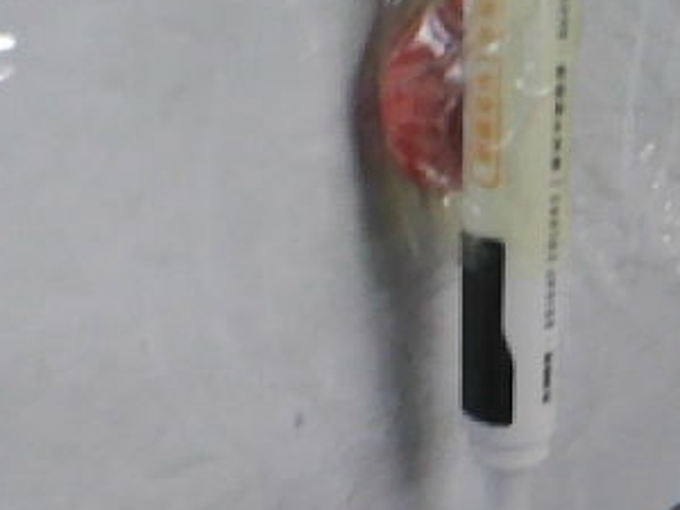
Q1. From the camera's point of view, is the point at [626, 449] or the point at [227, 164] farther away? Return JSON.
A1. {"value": "point at [626, 449]"}

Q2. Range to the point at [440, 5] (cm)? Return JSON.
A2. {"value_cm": 16.4}

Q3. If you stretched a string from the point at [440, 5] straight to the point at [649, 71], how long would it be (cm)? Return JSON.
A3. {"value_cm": 6.0}

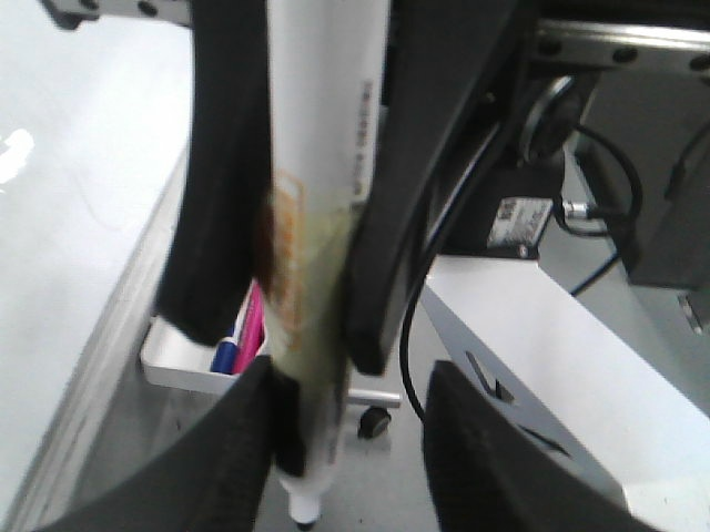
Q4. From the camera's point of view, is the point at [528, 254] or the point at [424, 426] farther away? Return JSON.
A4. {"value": "point at [528, 254]"}

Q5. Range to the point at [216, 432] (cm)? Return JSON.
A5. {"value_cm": 8.2}

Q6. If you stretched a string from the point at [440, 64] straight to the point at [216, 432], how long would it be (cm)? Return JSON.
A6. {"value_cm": 6.9}

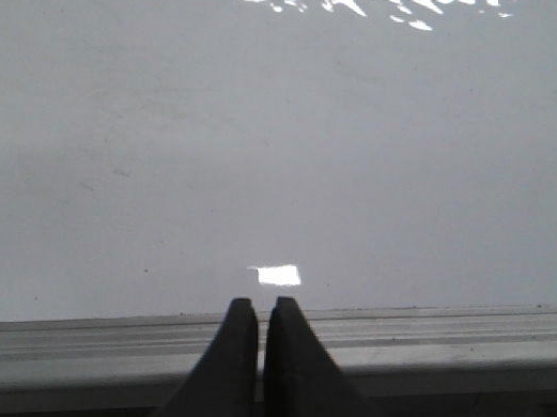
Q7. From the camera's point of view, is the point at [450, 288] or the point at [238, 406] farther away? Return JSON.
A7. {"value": "point at [450, 288]"}

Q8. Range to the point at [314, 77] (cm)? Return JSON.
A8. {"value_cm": 18.0}

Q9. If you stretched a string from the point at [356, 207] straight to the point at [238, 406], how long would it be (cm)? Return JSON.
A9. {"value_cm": 11.2}

